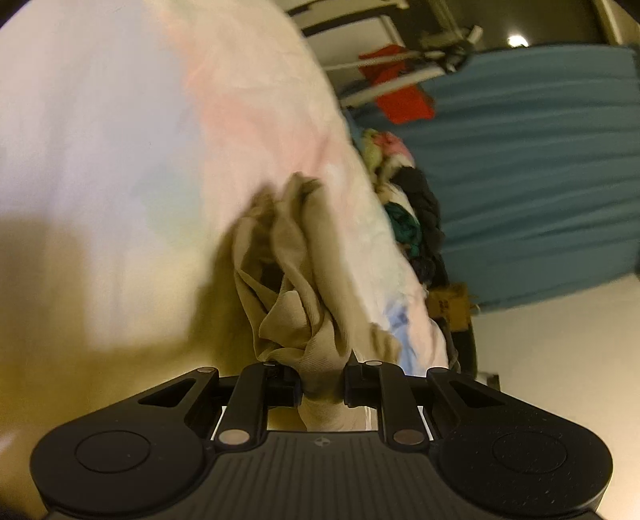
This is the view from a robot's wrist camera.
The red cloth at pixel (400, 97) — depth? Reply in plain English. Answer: Its depth is about 999 millimeters.
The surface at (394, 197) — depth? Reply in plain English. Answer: Its depth is about 1215 millimeters.
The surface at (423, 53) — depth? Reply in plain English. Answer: Its depth is about 784 millimeters.
